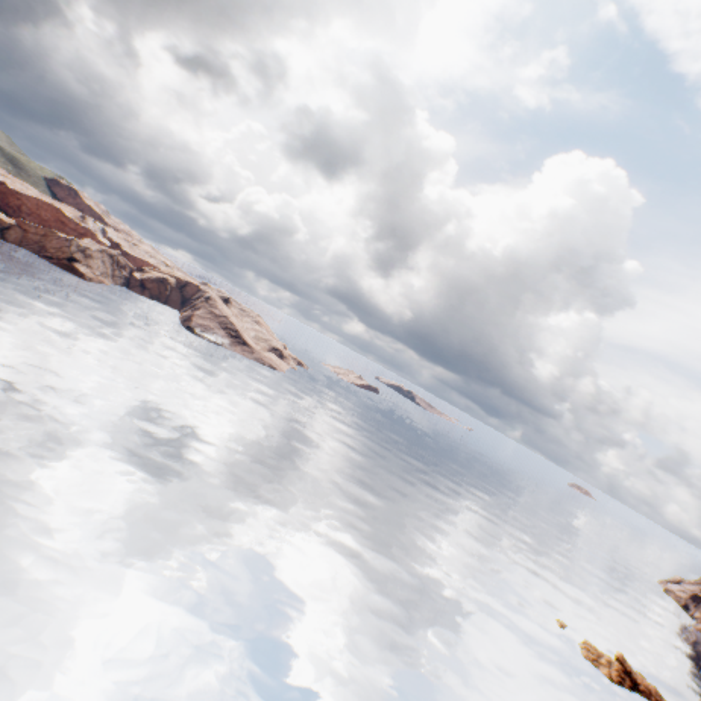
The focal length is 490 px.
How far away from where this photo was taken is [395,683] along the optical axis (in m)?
36.7

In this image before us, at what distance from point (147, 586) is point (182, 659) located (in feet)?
19.5

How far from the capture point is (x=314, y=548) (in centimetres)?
5033

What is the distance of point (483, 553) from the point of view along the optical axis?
76605 millimetres

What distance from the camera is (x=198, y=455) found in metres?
57.6

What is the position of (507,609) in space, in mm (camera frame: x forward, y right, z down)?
(60113, 19467, 31493)

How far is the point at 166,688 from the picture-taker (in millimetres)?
27456

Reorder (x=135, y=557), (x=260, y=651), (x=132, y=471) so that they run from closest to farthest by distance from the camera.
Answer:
(x=260, y=651) → (x=135, y=557) → (x=132, y=471)

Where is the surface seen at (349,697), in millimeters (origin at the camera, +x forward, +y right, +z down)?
(33197, 157, 22425)

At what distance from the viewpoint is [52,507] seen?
3673 cm

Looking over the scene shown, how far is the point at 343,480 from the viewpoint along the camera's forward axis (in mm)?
76041

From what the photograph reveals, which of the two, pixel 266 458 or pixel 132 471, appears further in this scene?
pixel 266 458

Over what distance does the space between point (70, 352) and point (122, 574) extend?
44318 millimetres

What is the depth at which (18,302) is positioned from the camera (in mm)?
78912

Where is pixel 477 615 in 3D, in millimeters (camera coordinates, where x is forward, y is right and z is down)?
(54251, 14155, 28910)

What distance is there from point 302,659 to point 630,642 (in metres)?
61.8

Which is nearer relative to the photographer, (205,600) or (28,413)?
(205,600)

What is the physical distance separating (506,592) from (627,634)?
25.9m

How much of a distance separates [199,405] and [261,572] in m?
38.1

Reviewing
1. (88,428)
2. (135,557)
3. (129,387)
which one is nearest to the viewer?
(135,557)

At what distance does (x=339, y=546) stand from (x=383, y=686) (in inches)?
715

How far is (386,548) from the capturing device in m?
59.2
